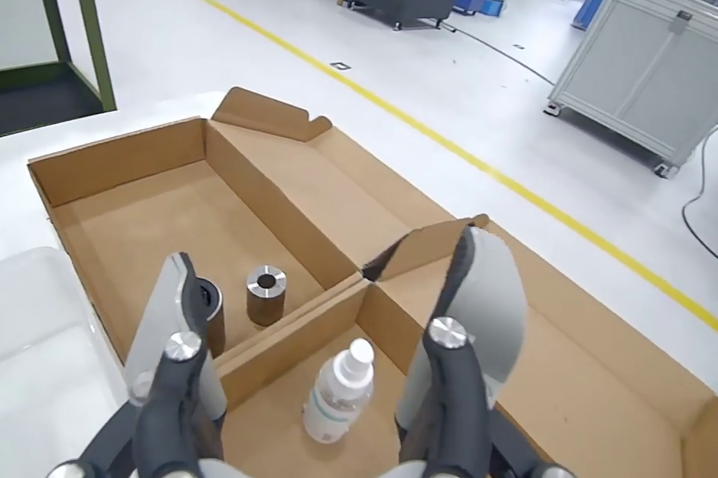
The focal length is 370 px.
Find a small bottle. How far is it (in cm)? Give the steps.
Position in the image: (339, 387)
Edges: (315, 377), (367, 403)
Size in pixels = √((367 - 315)² + (403 - 377)²) = 58 px
True size ≈ 4.0 cm
Distance from the camera = focal length · true size / size in pixels = 370 · 4.0 / 58 = 25.5 cm
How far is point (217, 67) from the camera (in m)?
2.09
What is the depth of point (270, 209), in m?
0.44
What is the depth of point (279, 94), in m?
1.99
